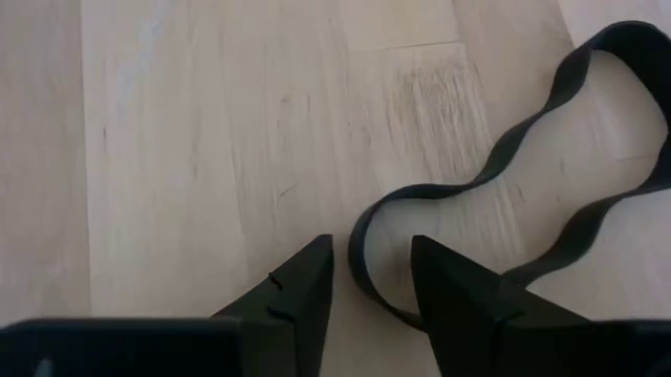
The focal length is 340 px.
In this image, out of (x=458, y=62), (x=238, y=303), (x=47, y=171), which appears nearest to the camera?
(x=238, y=303)

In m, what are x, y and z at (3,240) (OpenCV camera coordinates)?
(-0.094, 0.014, 0.096)

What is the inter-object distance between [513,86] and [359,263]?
0.277 feet

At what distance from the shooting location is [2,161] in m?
0.100

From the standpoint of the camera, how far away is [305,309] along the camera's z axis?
0.066 meters

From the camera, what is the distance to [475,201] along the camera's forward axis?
111 mm

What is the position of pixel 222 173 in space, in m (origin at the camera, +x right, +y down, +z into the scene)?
(-0.036, -0.005, 0.106)

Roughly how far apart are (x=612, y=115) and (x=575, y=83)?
20mm

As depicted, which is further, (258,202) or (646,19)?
(646,19)

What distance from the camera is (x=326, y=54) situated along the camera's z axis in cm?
11.6

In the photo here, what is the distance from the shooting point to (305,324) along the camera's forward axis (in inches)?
2.63

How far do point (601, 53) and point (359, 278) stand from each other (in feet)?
0.412

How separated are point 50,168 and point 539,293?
15.6 centimetres

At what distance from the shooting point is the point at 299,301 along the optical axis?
0.212 ft

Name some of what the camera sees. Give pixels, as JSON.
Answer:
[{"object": "black rubber band", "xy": [419, 194]}]

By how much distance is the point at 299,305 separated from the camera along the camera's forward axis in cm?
6.3

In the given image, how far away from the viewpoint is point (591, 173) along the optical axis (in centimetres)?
11.7
